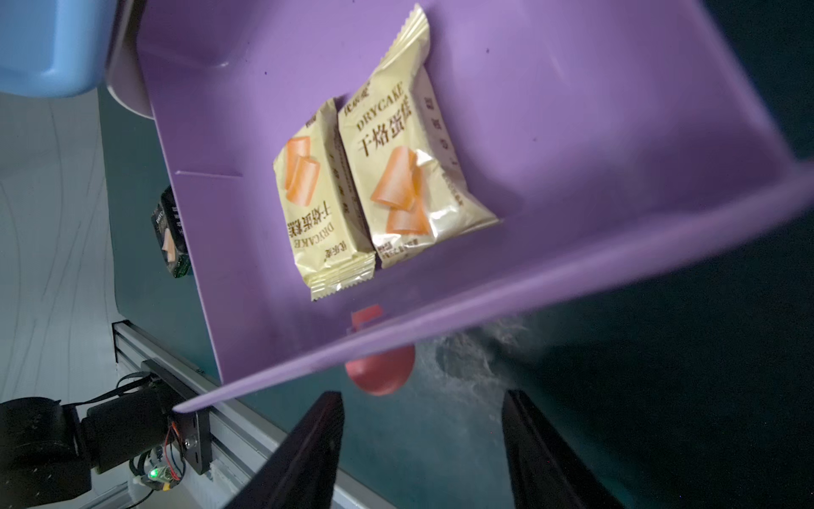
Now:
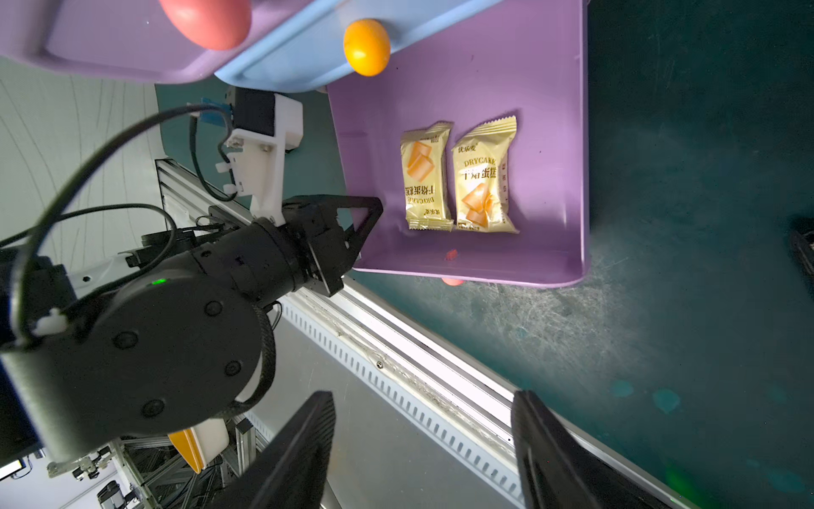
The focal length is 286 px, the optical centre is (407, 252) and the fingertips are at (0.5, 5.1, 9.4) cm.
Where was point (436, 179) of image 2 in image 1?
[327, 185]
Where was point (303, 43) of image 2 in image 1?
out of view
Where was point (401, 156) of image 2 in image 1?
[275, 175]
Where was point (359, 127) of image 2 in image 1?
[223, 163]
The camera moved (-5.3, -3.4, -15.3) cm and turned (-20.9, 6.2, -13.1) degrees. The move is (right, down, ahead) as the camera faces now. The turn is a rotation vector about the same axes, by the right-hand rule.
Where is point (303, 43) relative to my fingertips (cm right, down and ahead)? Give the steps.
Match in image 1: out of view, so can't triangulate
Depth ≈ 14.2 cm
Right of the camera ≈ -5.2 cm
Down from the camera ≈ -9.7 cm
From the fingertips = (right, down, depth) - fingertips = (-5.2, -9.7, 14.2) - (0.5, 5.1, 9.4) = (-5.7, -14.8, 4.8) cm
If I closed now, would that point be between the fingertips? no
